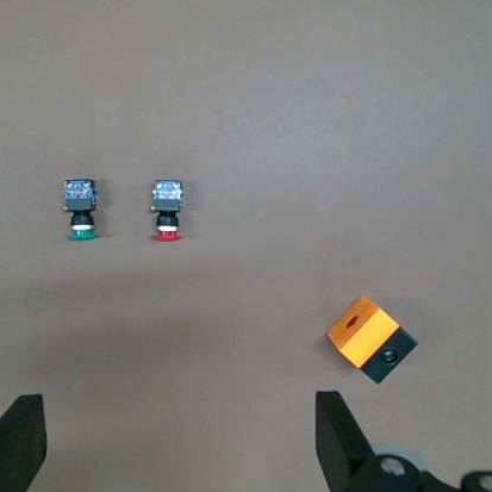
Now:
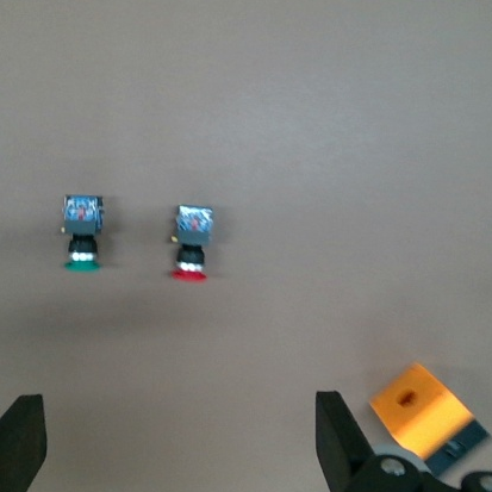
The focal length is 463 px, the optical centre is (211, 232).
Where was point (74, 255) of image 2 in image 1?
[75, 227]
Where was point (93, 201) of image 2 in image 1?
[87, 183]
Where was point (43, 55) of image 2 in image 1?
[41, 74]
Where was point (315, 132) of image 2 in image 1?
[258, 114]
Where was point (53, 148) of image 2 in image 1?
[53, 145]
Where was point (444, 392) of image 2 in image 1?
[378, 311]
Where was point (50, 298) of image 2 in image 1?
[60, 265]
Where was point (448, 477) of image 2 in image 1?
[400, 392]
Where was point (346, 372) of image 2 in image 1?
[304, 308]
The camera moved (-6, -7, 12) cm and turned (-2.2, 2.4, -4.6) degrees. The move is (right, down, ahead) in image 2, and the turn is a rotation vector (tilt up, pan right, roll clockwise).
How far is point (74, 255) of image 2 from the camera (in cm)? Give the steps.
In image 1: (75, 227)
Lens distortion: small
With the camera's turn undone = (75, 227) rotated by (2.2, -2.4, 4.6) degrees = (55, 197)
Disparity in y = 197 - 255 = -58 px
Pixels from centre = 197 - 232 = -35 px
Depth = (focal length * move down - pixels from centre * move ahead) / disparity = (463 * (-7) - (-35) * 12) / (-58) = (-3241 - (-420)) / (-58) = -2821 / (-58) = 48.6 cm
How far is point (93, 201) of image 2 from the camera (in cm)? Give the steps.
In image 1: (87, 183)
Lens distortion: small
With the camera's turn undone = (87, 183) rotated by (2.2, -2.4, 4.6) degrees = (70, 153)
Disparity in y = 153 - 201 = -48 px
Pixels from centre = 153 - 232 = -79 px
Depth = (focal length * move down - pixels from centre * move ahead) / disparity = (463 * (-7) - (-79) * 12) / (-48) = (-3241 - (-948)) / (-48) = -2293 / (-48) = 47.8 cm
